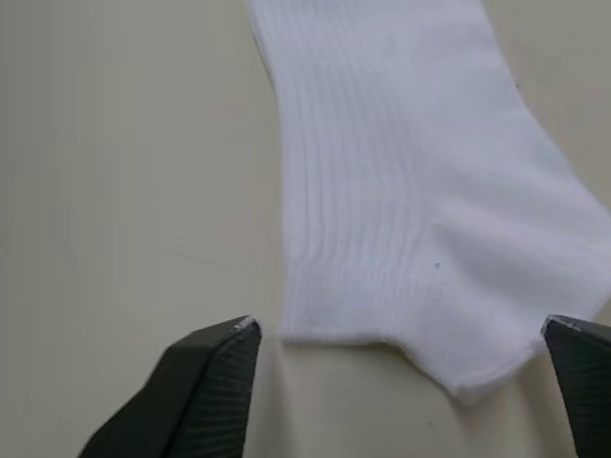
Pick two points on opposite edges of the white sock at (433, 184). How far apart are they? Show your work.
Actual span ~ 8.0 cm
Edges: (283, 200), (571, 171)
Span in pixels = sqrt((571 - 283)**2 + (200 - 171)**2) = 289 px
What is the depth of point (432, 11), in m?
0.16
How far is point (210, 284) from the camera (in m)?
0.12
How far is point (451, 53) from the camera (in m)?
0.15
